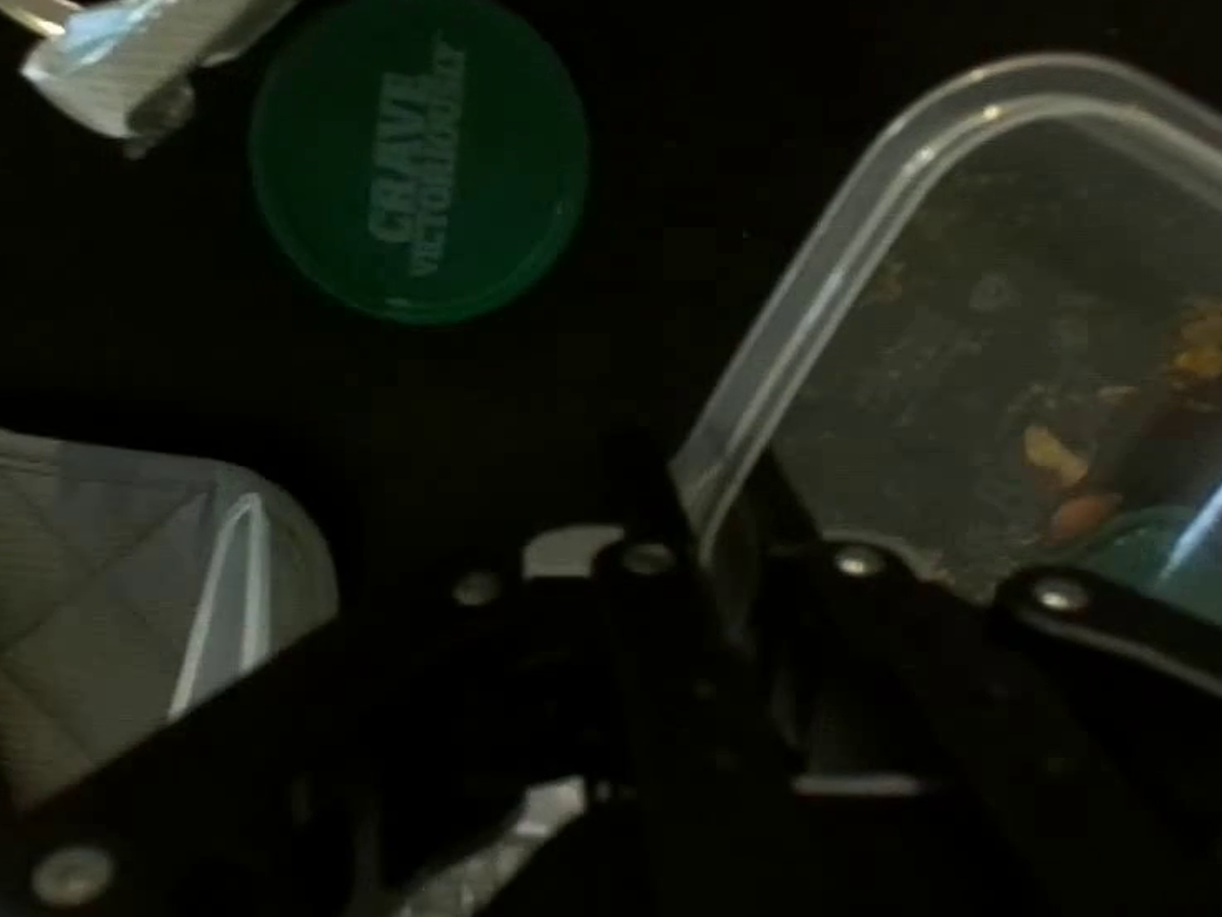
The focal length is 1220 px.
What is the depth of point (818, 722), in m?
0.14
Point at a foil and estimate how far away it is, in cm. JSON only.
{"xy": [108, 70], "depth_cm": 23.1}
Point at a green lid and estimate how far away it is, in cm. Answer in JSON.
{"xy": [418, 120], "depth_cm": 31.1}
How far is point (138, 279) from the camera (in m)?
0.34
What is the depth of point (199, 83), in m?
0.32
